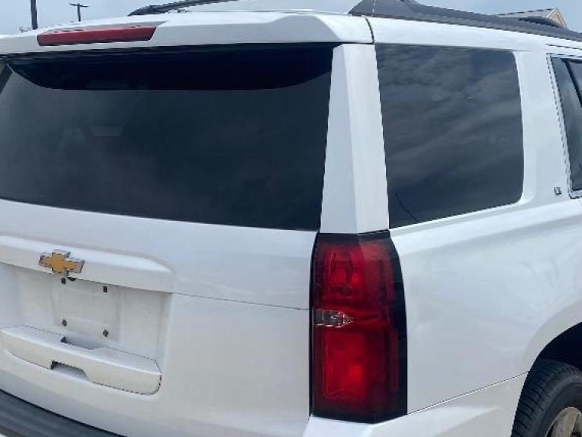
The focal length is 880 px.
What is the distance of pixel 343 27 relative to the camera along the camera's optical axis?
2223mm

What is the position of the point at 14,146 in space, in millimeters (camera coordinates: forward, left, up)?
(2942, 899, 232)

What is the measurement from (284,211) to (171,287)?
1.23 feet

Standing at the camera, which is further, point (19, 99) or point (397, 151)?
point (19, 99)

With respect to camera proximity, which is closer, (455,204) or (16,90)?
(455,204)

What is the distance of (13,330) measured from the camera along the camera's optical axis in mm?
2823

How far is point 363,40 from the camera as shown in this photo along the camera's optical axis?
2250 millimetres

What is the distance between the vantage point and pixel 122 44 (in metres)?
2.53

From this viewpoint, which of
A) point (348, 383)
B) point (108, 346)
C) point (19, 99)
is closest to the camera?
point (348, 383)

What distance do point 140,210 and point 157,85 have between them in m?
0.36

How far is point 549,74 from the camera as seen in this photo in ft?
9.96

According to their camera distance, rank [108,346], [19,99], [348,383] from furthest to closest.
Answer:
[19,99], [108,346], [348,383]

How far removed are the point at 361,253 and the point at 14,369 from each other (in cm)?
137

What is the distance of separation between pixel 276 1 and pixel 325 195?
1.02 metres

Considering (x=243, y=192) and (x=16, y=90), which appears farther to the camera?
(x=16, y=90)

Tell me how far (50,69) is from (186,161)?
0.76m

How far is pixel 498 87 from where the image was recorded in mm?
2775

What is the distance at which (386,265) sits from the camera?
6.88ft

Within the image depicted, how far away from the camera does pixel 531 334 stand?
2.49m

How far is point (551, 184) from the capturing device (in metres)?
2.85

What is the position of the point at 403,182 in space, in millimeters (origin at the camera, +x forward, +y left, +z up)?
(2256, -288, 91)

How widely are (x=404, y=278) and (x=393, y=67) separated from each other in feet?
1.92

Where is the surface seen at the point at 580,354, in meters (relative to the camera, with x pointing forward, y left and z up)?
(3.09, -1.04, -0.49)
